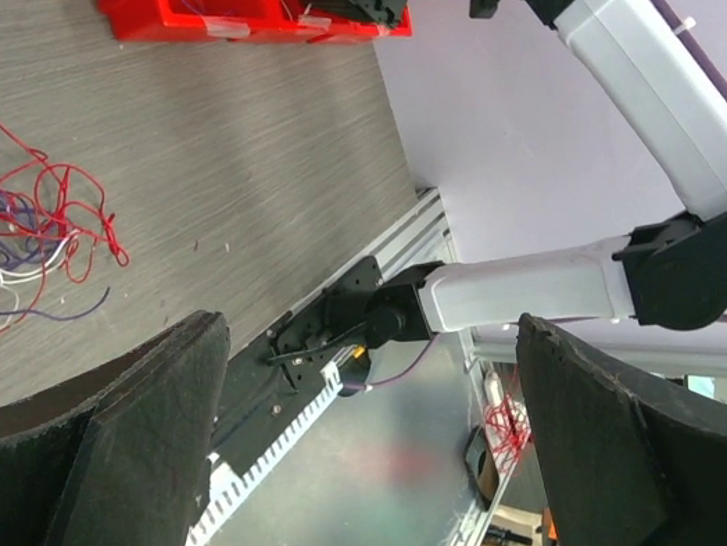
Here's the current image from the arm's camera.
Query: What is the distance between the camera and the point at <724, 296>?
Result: 37.1 cm.
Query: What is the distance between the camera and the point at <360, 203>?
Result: 70.0 cm.
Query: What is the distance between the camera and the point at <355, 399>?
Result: 68.1 cm.
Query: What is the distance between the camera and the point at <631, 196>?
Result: 71.1 cm.
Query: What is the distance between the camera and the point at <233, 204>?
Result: 53.9 cm.
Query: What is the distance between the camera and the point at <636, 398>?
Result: 8.4 cm.
